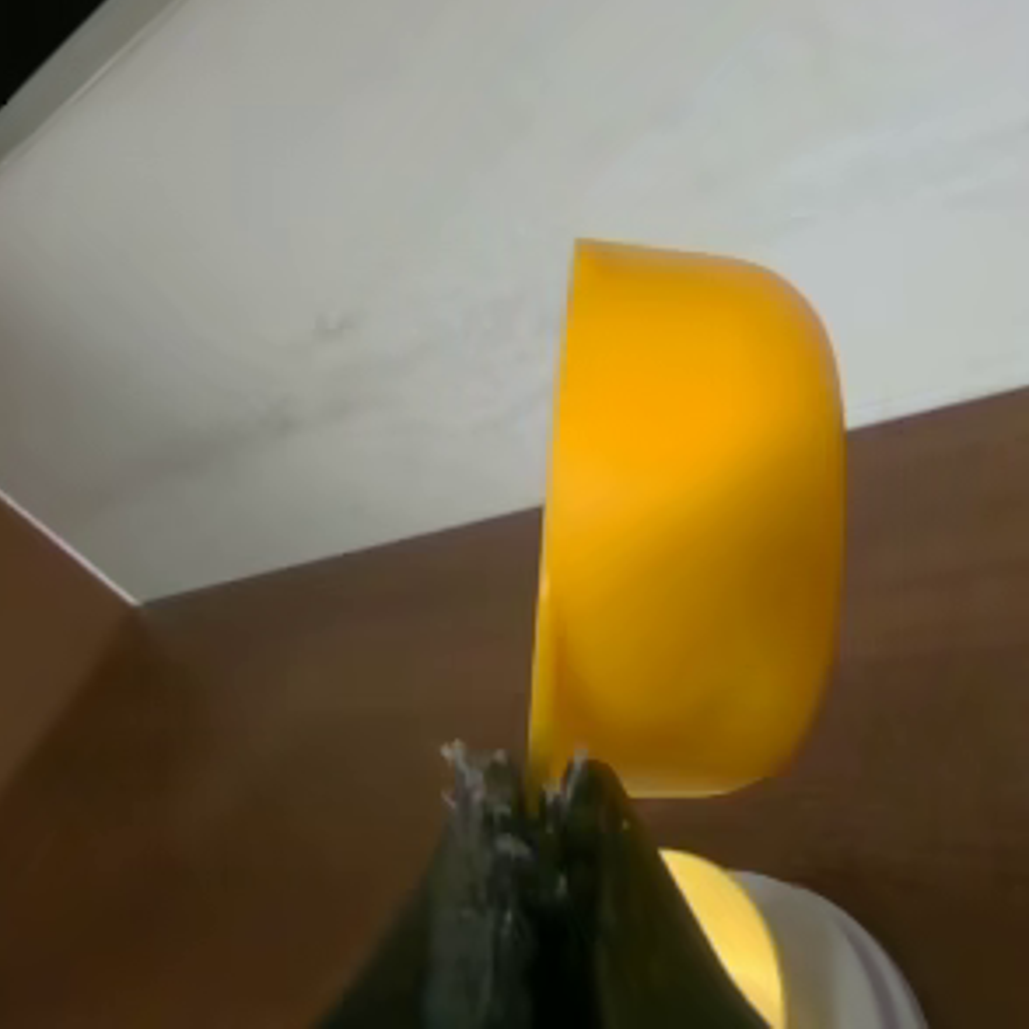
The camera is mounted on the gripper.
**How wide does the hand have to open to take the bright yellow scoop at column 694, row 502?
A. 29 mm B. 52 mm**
A.

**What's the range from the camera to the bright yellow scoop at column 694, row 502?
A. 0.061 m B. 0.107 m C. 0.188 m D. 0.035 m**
B.

